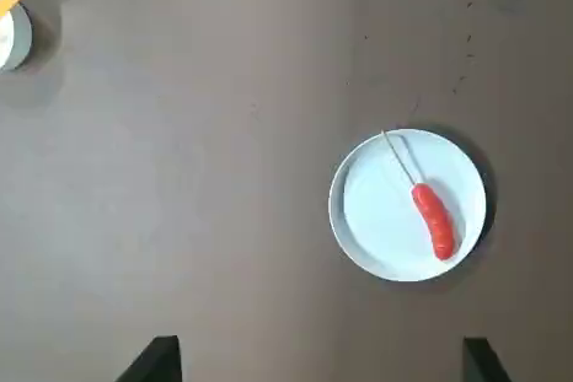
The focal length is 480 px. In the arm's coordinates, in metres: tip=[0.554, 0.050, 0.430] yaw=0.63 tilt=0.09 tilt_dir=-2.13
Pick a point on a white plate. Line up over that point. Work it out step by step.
White plate: at (378, 225)
Where the gripper would land: (373, 169)
Gap right in the image ≈ 0.004 m
Gap up in the image ≈ -0.069 m
Image right, in the arm's axes = (cos(yaw), sin(yaw)) = (cos(0.63), sin(0.63)) = (0.808, 0.589)
Image up, in the arm's axes = (-sin(yaw), cos(yaw)) = (-0.589, 0.808)
Move = gap right × image right + gap up × image up = 0.004 × (0.808, 0.589) + (-0.069) × (-0.589, 0.808) = (0.044, -0.053) m
Target = tip + move = (0.554, 0.050) + (0.044, -0.053) = (0.598, -0.003) m
Distance to move = √(0.044² + (-0.053)²) = 0.069 m
Lined up before moving (within 0.02 m)? 0.069 ≥ 0.02, so no
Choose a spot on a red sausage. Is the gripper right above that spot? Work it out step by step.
Red sausage: at (429, 204)
Where the gripper would land: (373, 169)
Gap right in the image ≈ 0.065 m
Gap up in the image ≈ -0.037 m
Image right, in the arm's axes = (cos(yaw), sin(yaw)) = (cos(0.63), sin(0.63)) = (0.808, 0.589)
Image up, in the arm's axes = (-sin(yaw), cos(yaw)) = (-0.589, 0.808)
Move = gap right × image right + gap up × image up = 0.065 × (0.808, 0.589) + (-0.037) × (-0.589, 0.808) = (0.074, 0.008) m
Target = tip + move = (0.554, 0.050) + (0.074, 0.008) = (0.628, 0.058) m
Distance to move = √(0.074² + 0.008²) = 0.074 m
Lined up (within 0.02 m)? 0.074 ≥ 0.02, so no
